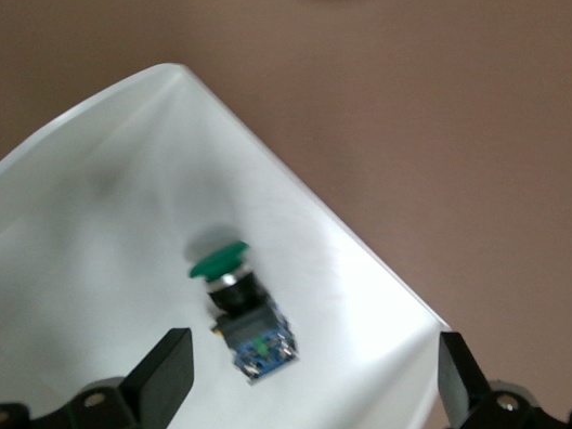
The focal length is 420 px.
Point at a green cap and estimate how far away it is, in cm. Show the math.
Location: (222, 262)
Endpoints: (193, 276), (243, 252)
Span in pixels = √((243 − 193)² + (276 − 252)²) = 55 px
Real span ≈ 3.6 cm
Distance from the camera = focal length × real span ÷ span in pixels = 420 × 3.6 ÷ 55 = 27.5 cm
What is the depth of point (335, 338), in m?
0.314
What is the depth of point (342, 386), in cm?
31.5
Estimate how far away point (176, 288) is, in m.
0.294
